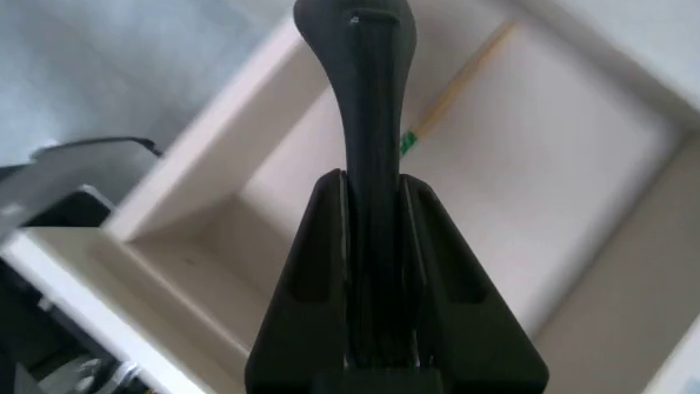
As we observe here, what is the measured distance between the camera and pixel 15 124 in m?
0.785

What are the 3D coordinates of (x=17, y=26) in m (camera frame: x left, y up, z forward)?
(0.704, 0.362, 0.793)

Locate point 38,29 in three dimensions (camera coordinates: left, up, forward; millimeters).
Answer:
(659, 354, 793)

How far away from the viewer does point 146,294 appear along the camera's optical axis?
24.4cm

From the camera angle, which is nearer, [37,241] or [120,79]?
[37,241]

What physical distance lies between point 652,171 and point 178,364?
0.464 metres

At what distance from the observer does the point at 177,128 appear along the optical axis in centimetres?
77.5

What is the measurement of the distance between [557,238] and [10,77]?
3.448ft

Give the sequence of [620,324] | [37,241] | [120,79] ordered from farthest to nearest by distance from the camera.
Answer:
[120,79], [620,324], [37,241]

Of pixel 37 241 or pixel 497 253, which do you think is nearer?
pixel 37 241

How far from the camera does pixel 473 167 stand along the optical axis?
40.5cm

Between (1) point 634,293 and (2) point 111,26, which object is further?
(2) point 111,26

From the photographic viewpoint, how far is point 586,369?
299mm

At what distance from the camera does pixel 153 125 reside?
77.2 cm

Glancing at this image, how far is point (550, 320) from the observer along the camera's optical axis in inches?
14.85

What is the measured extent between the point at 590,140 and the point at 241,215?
1.208 feet

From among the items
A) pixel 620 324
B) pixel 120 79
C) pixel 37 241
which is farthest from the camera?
pixel 120 79

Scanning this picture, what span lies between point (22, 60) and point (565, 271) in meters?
1.055

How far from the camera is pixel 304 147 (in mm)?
398

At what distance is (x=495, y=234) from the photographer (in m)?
0.401

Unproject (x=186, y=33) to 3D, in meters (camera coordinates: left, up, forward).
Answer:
(0.342, 0.342, 0.792)

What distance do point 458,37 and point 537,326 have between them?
308 mm

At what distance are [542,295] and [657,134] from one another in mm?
202
